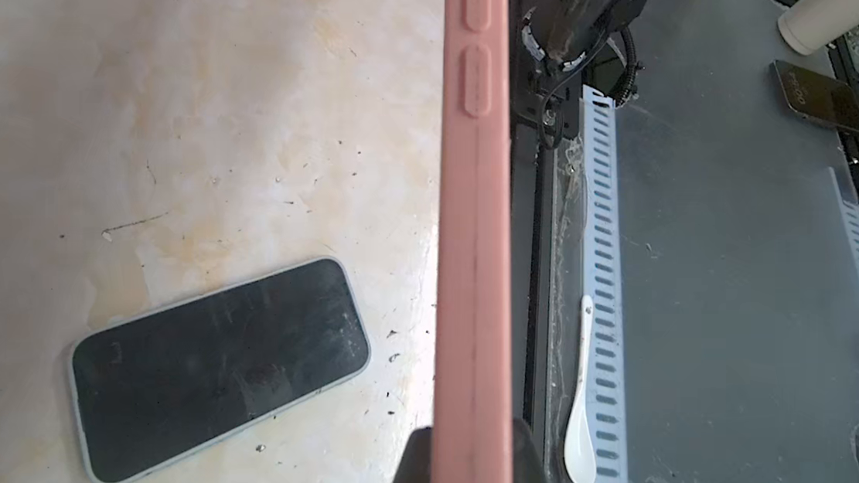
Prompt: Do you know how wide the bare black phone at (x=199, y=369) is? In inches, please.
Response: 2.9

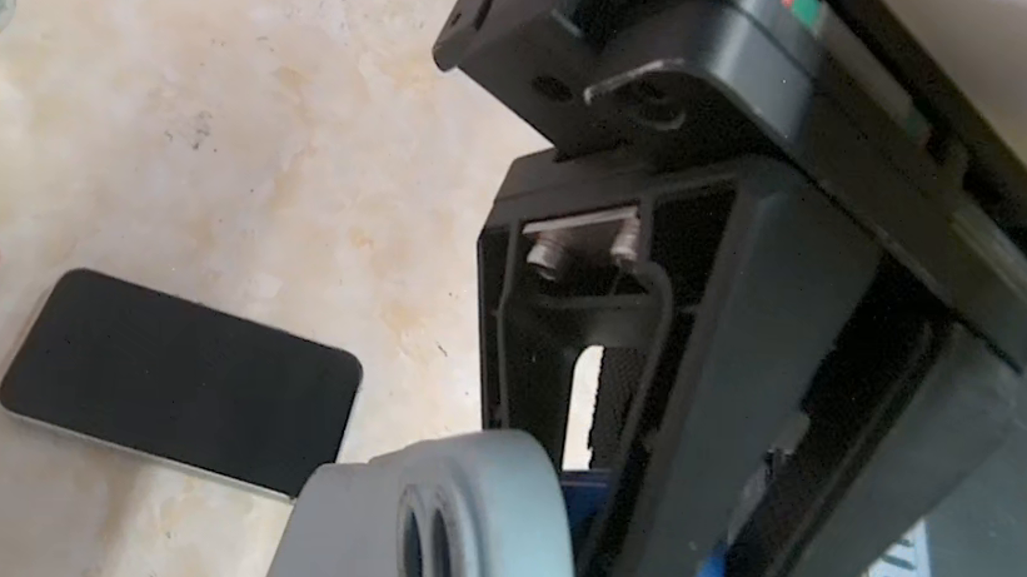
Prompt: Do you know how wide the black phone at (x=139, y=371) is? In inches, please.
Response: 2.7

